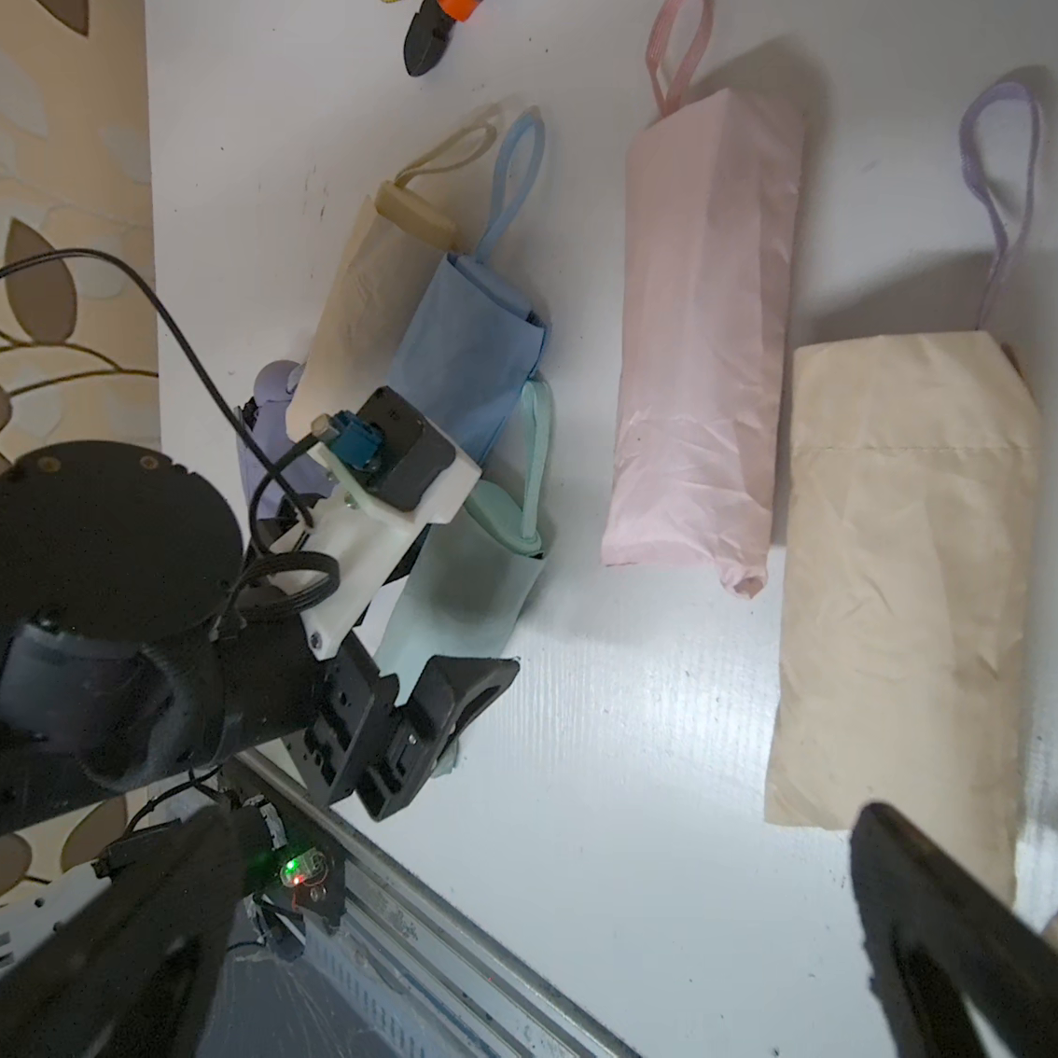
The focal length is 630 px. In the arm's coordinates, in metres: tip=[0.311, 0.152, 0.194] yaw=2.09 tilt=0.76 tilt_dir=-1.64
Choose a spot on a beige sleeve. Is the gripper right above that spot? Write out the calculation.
Beige sleeve: at (907, 569)
Where the gripper would land: (818, 623)
Gap right in the picture ≈ 0.025 m
Gap up in the picture ≈ 0.020 m
Picture right, in the arm's axes = (cos(yaw), sin(yaw)) = (cos(2.09), sin(2.09)) = (-0.496, 0.868)
Picture up, in the arm's axes = (-sin(yaw), cos(yaw)) = (-0.868, -0.496)
Move = gap right · picture right + gap up · picture up = 0.025 · (-0.496, 0.868) + 0.020 · (-0.868, -0.496) = (-0.030, 0.012) m
Goal = tip + move = (0.311, 0.152) + (-0.030, 0.012) = (0.281, 0.164) m
Distance to move = √((-0.030)² + 0.012²) = 0.032 m
Lined up (within 0.02 m)? 0.032 ≥ 0.02, so no
